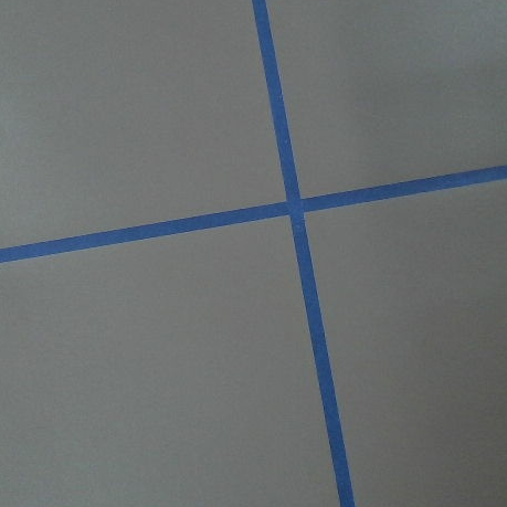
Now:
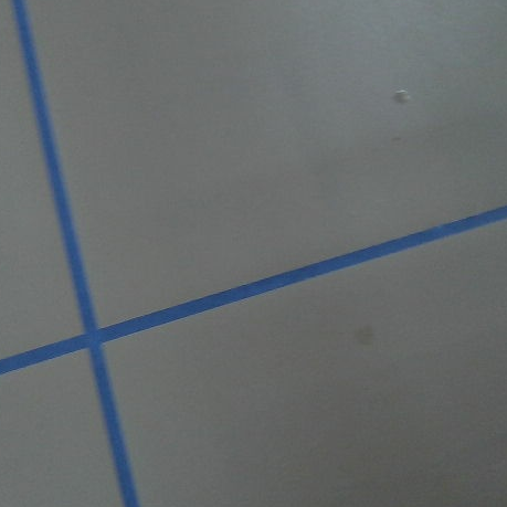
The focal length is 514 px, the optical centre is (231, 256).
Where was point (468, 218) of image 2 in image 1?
out of view
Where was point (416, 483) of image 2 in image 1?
out of view
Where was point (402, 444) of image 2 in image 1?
out of view
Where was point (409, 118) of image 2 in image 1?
out of view
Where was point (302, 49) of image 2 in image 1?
out of view
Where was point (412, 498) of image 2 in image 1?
out of view
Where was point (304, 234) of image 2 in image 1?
out of view
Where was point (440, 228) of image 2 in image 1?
out of view
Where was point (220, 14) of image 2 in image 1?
out of view
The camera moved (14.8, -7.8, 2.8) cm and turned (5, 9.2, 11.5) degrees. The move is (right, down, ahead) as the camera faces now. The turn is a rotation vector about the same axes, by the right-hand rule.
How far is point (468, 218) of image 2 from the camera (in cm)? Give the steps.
Match in image 1: out of view, so can't triangulate
Depth by eye ≈ 40.0 cm
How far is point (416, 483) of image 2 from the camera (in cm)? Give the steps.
Match in image 1: out of view, so can't triangulate
Depth by eye ≈ 36.2 cm
